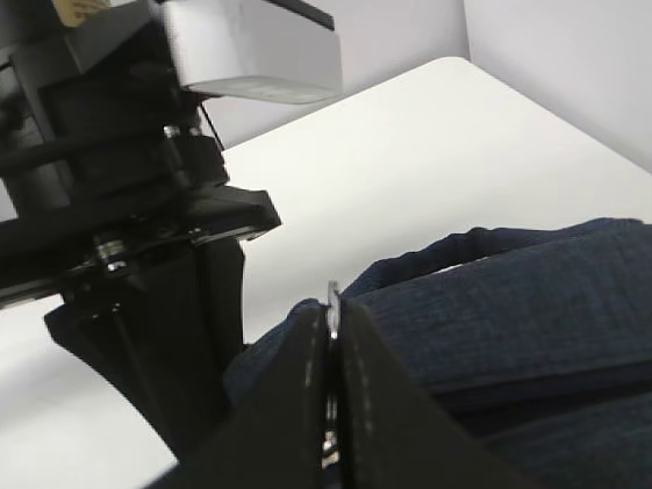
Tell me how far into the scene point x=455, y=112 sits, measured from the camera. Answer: approx. 0.650 meters
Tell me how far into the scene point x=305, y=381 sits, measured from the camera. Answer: approx. 0.086 meters
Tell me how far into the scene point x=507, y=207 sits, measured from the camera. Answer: approx. 0.511 meters
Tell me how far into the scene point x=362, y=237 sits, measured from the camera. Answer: approx. 0.535 meters
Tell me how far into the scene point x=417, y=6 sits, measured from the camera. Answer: approx. 0.703 meters
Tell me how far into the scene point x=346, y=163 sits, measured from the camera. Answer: approx. 0.636 meters
